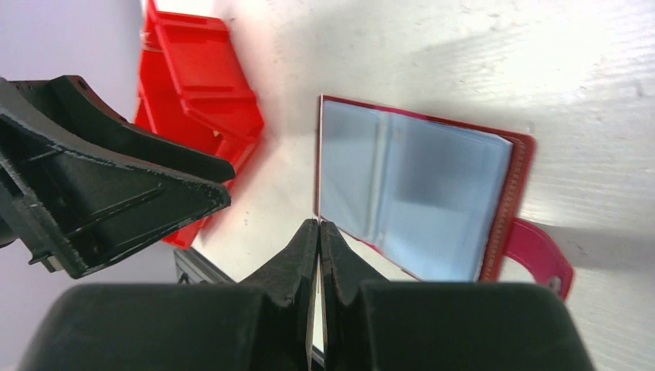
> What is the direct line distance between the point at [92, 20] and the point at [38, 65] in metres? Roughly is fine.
Roughly 0.13 metres.
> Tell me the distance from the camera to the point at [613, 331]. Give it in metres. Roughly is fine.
Roughly 0.14 metres.
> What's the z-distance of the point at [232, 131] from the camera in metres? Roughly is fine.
Roughly 0.31 metres.
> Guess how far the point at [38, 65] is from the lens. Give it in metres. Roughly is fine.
Roughly 0.60 metres.
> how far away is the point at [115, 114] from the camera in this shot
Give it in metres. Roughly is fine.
Roughly 0.22 metres.
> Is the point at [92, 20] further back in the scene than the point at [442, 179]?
Yep.
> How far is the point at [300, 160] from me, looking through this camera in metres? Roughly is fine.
Roughly 0.31 metres.
